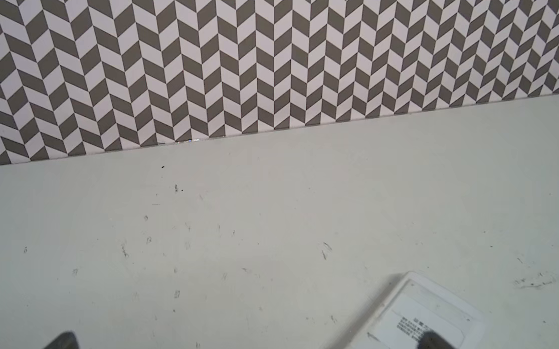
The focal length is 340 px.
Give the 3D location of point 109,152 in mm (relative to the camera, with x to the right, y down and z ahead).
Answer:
(-219, -25, 408)

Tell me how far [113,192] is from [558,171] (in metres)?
0.493

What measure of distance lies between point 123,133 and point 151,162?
0.085 metres

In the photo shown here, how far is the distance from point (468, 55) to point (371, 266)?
1.324 ft

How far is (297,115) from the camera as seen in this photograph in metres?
0.511

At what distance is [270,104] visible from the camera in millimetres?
489

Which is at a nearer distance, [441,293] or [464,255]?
[441,293]

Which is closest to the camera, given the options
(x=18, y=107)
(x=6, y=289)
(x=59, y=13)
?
(x=6, y=289)

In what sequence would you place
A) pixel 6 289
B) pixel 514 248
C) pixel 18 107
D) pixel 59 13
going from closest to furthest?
pixel 6 289 → pixel 514 248 → pixel 59 13 → pixel 18 107

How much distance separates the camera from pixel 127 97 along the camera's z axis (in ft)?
1.392

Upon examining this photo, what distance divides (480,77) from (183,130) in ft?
1.526

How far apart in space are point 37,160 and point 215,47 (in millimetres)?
271

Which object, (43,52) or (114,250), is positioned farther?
(43,52)

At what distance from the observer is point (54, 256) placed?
28.2cm

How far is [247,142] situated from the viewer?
1.442ft

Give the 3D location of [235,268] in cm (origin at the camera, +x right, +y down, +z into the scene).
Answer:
(-3.8, 7.3, 28.2)

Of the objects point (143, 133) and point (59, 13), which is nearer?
point (59, 13)

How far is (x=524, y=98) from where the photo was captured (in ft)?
1.993

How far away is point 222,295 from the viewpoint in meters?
0.260

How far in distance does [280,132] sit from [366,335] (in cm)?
28.6

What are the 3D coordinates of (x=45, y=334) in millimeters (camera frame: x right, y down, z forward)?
(-167, 107, 226)

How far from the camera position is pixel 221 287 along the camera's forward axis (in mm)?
265

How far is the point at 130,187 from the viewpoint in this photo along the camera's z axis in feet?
1.191
